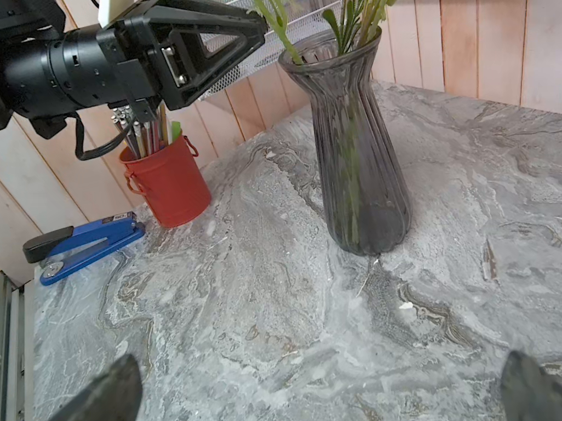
How far are you from the vase? Measure from the fingertips. Give it in cm.
Answer: 27.6
